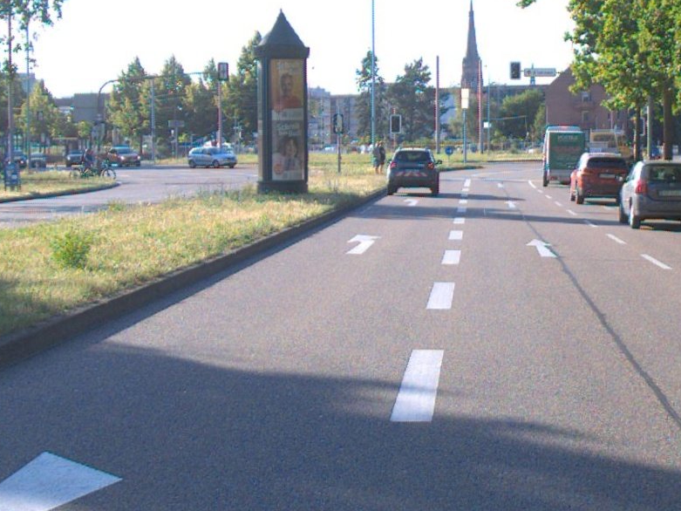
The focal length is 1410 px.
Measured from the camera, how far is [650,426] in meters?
8.08

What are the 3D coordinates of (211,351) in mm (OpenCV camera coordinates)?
(-990, 702, 11060)

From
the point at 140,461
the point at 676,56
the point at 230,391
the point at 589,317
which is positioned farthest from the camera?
the point at 676,56

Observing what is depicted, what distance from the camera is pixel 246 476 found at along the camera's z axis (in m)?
7.06

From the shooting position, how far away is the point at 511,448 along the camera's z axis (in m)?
7.48

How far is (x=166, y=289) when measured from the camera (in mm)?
15235

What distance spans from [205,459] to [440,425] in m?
1.48

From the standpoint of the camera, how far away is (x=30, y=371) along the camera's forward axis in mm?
10155

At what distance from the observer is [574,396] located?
29.7 feet

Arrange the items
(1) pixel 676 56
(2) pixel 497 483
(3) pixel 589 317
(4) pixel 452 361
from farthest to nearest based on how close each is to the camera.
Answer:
(1) pixel 676 56, (3) pixel 589 317, (4) pixel 452 361, (2) pixel 497 483

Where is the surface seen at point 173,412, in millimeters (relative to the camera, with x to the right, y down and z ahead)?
(-986, 886, 8551)

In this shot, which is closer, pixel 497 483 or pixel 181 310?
pixel 497 483

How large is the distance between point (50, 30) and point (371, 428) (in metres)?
48.9

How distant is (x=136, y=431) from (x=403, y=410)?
162cm

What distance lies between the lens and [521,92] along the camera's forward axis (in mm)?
77096

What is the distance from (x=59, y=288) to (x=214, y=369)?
3642 millimetres

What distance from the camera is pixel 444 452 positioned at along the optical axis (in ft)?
24.4

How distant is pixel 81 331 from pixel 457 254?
10.4 m

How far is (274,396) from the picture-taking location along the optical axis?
358 inches

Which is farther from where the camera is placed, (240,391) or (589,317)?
(589,317)

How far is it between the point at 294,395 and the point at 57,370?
2009mm

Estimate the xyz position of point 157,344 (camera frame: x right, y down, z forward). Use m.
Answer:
(-1.46, 0.67, 11.54)

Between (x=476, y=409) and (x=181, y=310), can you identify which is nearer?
(x=476, y=409)
